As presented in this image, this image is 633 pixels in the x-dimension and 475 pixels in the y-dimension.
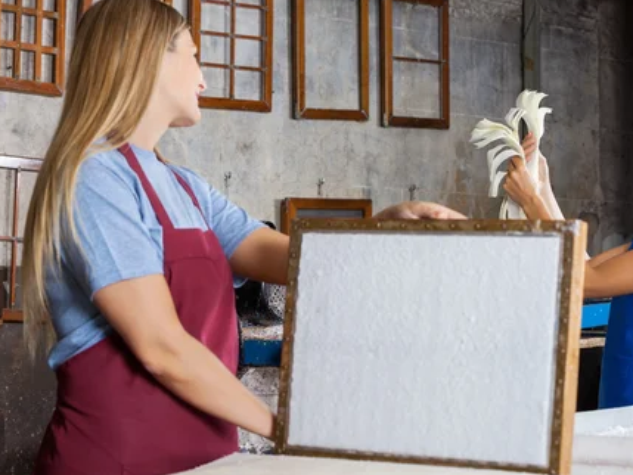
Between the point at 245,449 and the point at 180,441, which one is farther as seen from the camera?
the point at 245,449

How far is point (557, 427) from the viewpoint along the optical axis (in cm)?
172

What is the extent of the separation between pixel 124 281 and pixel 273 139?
23.0 ft

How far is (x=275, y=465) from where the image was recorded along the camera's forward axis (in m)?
1.81

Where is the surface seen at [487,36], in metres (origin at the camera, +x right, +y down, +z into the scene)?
(1.39, -1.64, 10.06)

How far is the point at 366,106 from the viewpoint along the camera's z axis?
30.3ft

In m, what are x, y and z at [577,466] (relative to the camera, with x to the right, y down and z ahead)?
(0.46, 0.40, 2.15)

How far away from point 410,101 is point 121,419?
771cm

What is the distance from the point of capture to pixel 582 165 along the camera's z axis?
10.5 m

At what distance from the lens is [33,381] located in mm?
7474

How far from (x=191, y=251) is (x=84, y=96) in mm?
312

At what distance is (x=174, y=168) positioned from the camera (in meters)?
2.25

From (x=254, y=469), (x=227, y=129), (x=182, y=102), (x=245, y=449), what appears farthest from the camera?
(x=227, y=129)

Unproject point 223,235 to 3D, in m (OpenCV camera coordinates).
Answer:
(-0.18, 0.00, 2.38)

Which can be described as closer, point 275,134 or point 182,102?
point 182,102

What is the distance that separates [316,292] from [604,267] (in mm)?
1389

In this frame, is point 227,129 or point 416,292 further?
point 227,129

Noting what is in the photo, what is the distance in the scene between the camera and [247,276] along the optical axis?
2382mm

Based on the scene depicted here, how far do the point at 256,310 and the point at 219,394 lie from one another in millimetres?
3407

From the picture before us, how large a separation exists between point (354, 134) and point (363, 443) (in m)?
7.49

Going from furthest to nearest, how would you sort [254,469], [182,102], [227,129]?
[227,129] → [182,102] → [254,469]

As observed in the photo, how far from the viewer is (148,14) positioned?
2085 millimetres

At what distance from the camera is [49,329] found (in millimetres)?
2201
